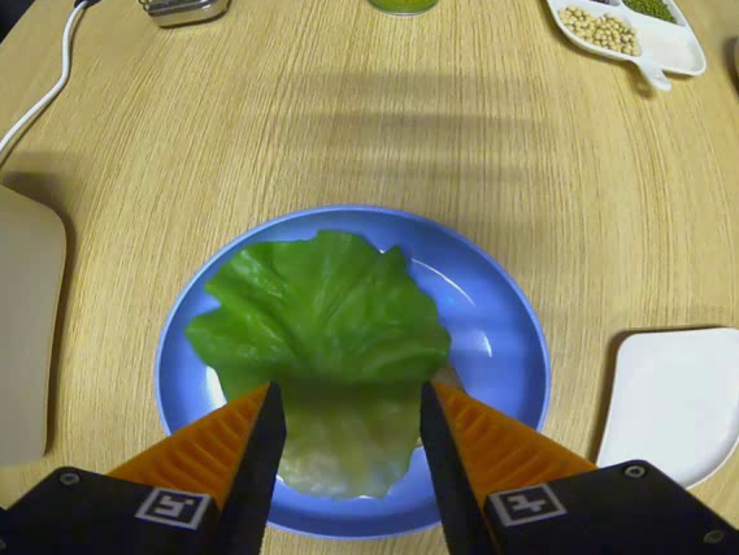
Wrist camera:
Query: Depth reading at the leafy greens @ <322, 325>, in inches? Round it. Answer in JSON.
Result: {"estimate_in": 8}
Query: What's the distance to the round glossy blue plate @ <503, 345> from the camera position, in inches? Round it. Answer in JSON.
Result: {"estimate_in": 9}
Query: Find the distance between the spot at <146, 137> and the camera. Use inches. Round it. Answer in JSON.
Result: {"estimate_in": 11}
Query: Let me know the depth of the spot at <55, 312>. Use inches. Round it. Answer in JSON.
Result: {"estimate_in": 9}
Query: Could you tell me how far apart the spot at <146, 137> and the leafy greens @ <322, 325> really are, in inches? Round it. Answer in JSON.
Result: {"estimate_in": 8}
